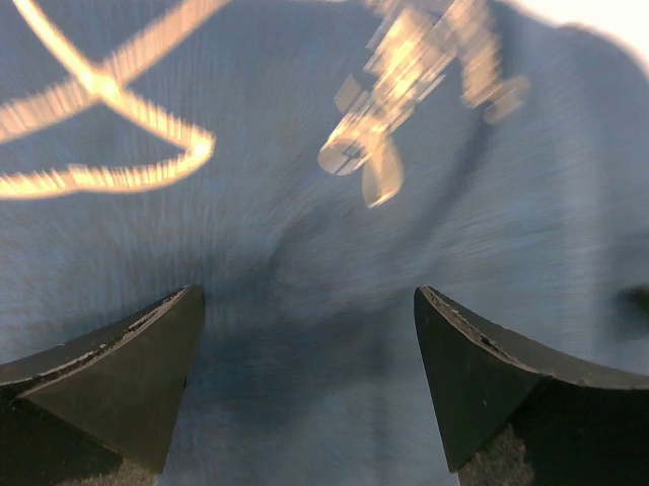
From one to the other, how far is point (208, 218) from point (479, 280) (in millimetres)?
129

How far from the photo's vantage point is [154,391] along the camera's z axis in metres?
0.107

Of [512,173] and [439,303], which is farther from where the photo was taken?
[512,173]

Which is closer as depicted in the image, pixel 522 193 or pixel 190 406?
pixel 190 406

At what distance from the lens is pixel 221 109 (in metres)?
0.154

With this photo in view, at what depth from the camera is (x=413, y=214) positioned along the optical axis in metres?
0.183

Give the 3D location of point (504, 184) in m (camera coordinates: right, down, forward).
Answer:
(0.092, -0.032, 0.200)

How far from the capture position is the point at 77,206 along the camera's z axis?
139 millimetres

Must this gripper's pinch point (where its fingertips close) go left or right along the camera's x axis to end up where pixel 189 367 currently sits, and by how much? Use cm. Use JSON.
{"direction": "left", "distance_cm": 4.0}

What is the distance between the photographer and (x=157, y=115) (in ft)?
0.482

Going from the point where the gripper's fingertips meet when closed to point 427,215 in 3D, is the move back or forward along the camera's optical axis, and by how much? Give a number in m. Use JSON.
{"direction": "forward", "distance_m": 0.036}

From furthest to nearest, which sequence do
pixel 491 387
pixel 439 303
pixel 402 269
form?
pixel 402 269, pixel 439 303, pixel 491 387

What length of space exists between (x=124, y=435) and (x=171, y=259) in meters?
0.069

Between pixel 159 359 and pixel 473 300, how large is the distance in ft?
0.470

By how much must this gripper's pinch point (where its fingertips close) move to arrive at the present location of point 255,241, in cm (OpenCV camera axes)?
(-2.2, -2.0, 0.9)

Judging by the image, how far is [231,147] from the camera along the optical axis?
155 mm

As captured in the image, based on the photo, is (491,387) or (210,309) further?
(210,309)

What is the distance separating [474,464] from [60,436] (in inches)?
3.38

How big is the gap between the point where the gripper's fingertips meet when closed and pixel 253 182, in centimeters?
4.9

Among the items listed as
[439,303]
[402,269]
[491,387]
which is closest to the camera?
[491,387]

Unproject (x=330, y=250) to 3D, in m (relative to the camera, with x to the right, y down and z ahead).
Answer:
(0.003, 0.001, 0.172)

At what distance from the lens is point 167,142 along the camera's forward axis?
0.148 metres

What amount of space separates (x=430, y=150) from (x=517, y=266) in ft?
0.244

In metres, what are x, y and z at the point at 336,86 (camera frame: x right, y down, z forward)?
(0.006, -0.070, 0.171)

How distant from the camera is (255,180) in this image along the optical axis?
0.159 metres

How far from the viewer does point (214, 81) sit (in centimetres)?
15.3

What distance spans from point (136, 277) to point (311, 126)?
9.2 centimetres
